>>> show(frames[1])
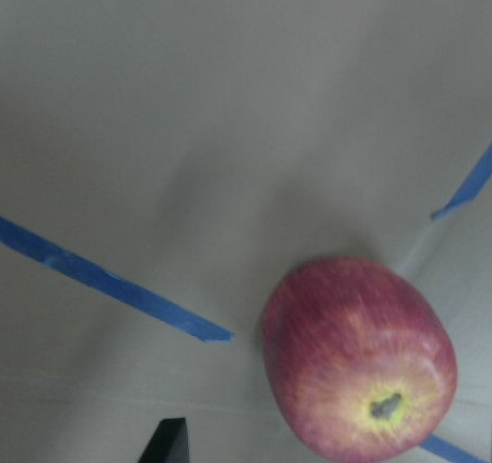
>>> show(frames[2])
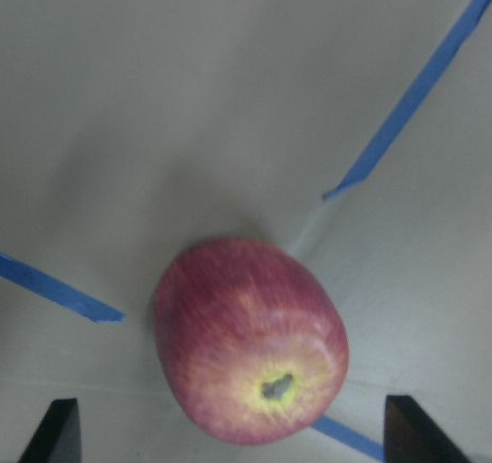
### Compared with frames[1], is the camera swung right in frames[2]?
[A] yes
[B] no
[A]

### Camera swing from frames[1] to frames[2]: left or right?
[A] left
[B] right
[B]

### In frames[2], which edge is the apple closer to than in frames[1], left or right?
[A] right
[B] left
[B]

